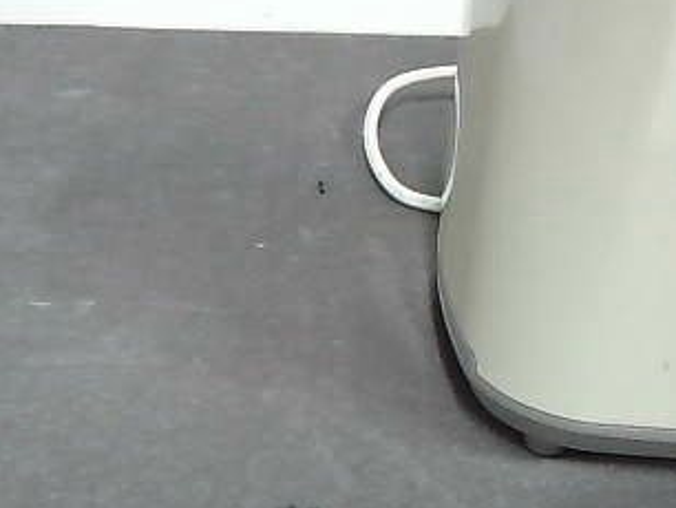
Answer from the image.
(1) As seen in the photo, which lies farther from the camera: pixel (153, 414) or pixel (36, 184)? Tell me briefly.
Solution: Pixel (36, 184), it's more distant.
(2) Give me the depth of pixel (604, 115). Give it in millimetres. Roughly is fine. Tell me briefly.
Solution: Looks like 266mm.
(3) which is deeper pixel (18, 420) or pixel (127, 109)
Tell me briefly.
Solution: My answer is pixel (127, 109).
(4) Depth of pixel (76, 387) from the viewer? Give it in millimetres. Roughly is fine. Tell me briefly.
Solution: It's roughly 344mm from the lens.
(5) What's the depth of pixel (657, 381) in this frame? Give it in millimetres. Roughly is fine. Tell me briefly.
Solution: The camera is 298mm from pixel (657, 381).
